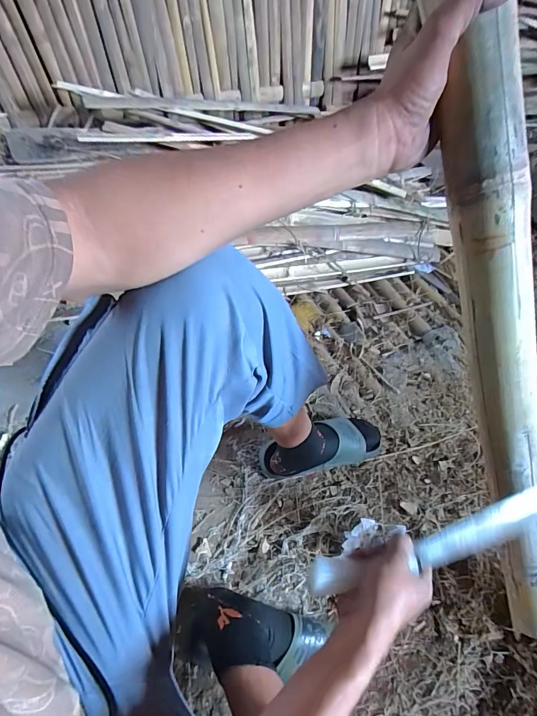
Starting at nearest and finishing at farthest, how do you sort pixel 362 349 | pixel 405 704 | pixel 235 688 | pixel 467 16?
pixel 467 16 → pixel 235 688 → pixel 405 704 → pixel 362 349

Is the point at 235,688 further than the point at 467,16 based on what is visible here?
Yes

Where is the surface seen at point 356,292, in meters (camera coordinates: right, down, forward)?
(0.285, -0.184, 1.228)

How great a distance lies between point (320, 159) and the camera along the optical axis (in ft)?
1.18

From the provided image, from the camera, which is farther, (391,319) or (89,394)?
(391,319)

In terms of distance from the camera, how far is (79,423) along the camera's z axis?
1.241 feet

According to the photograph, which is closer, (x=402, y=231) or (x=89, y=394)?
(x=89, y=394)

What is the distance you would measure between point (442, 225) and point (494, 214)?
1.09 meters

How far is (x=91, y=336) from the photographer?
403mm

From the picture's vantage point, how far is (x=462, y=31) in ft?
1.09

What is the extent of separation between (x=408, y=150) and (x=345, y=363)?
0.70 metres

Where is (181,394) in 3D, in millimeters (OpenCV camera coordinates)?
(-80, 40, 363)

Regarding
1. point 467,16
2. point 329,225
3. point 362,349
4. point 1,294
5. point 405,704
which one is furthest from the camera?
point 329,225

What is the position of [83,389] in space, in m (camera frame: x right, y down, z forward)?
(-0.180, 0.039, 0.389)

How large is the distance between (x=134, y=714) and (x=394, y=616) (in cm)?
25.6

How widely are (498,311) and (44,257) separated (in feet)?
1.33

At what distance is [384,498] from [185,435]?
1.876 ft

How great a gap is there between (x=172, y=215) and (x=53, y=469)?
0.870 feet

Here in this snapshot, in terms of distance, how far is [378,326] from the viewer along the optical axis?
1124mm

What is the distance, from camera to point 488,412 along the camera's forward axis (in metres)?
0.43

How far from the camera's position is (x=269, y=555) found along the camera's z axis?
2.223ft

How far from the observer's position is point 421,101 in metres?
0.35

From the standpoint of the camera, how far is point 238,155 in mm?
355
